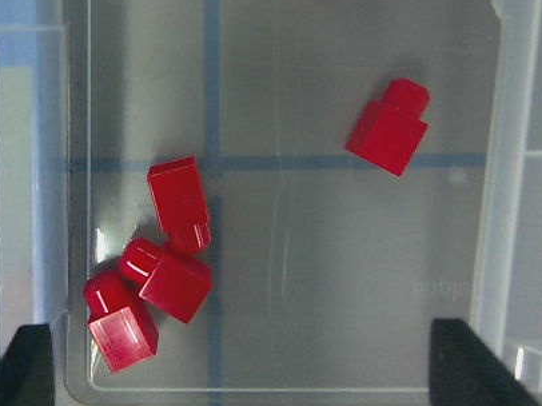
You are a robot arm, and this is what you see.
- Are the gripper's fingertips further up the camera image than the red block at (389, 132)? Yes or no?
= No
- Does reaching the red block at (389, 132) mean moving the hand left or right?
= right
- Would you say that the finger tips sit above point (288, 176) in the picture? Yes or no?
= No
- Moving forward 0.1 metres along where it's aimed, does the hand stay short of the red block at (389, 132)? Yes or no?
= Yes
